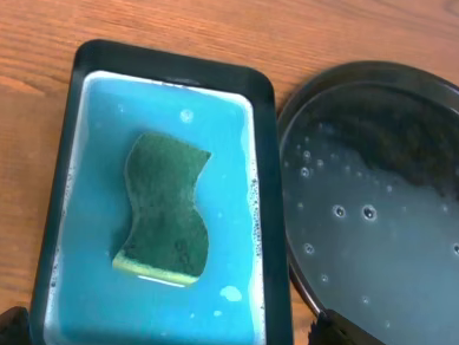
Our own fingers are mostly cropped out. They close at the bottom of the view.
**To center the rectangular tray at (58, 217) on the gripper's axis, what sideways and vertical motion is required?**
Left 9.1 centimeters, down 8.0 centimeters

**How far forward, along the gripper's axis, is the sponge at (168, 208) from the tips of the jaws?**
19.9 centimeters

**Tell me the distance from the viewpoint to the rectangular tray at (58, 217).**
30.5 centimeters

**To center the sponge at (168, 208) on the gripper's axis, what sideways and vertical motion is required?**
Left 0.3 centimeters, down 7.3 centimeters

